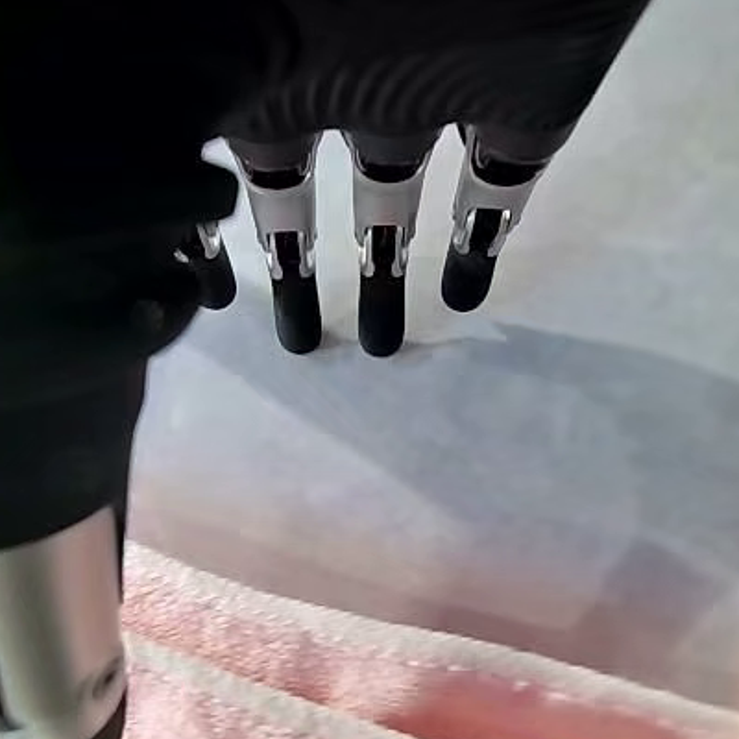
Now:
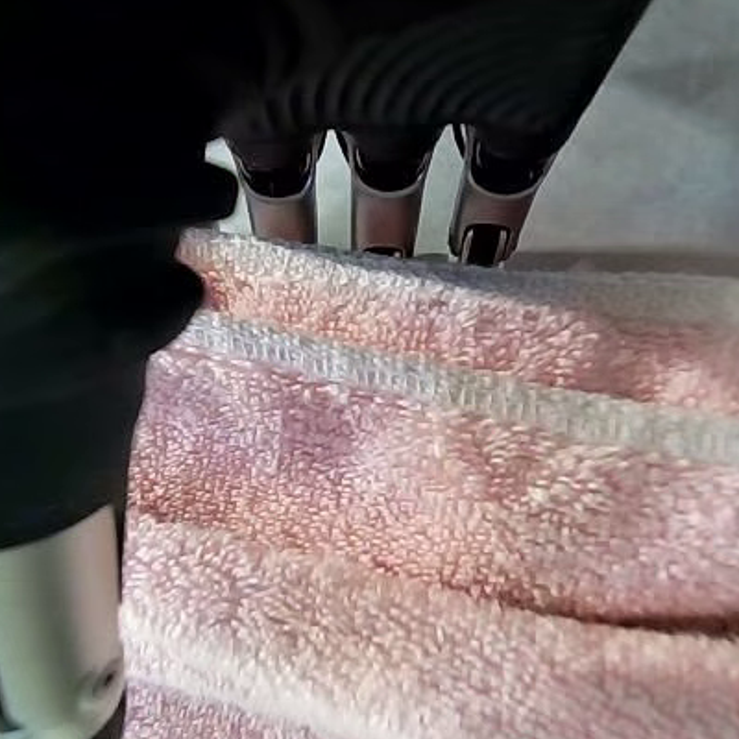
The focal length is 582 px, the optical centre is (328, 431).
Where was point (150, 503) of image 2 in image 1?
out of view
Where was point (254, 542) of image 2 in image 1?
hidden
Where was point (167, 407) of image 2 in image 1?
hidden
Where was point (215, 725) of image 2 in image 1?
out of view
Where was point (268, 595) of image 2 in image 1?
out of view
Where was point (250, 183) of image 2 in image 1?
on the gripper
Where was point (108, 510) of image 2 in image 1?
on the gripper
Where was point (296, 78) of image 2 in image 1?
on the gripper
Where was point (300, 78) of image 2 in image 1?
on the gripper
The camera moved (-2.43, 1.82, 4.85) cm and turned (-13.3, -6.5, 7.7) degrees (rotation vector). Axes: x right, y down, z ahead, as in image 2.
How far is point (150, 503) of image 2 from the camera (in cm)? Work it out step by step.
Same point in image 1: out of view, so can't triangulate
Estimated depth ≈ 12.4 cm
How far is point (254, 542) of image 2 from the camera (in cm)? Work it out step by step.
Same point in image 1: hidden, so can't triangulate
Estimated depth ≈ 12.2 cm
